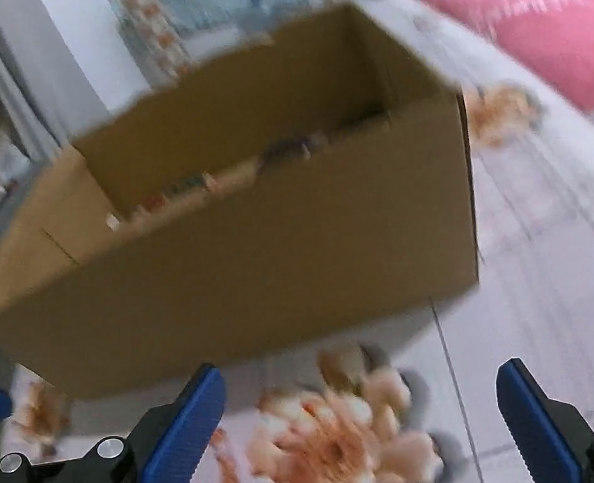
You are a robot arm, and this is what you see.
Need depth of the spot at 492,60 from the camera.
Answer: Maybe 30.0 centimetres.
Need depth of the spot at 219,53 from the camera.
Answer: Maybe 29.3 centimetres.
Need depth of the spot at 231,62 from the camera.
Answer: Maybe 30.0 centimetres.
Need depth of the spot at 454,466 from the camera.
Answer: Maybe 13.3 centimetres.
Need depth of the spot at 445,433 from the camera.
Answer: Maybe 14.5 centimetres.
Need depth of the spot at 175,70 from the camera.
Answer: Maybe 190.7 centimetres.
